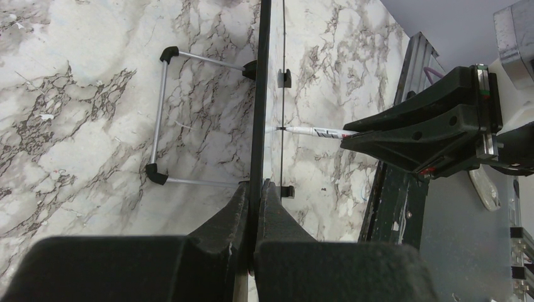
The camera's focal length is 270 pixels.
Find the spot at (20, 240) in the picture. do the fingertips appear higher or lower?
Higher
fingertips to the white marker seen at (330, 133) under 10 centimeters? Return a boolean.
False
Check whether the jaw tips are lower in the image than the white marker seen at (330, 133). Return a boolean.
True
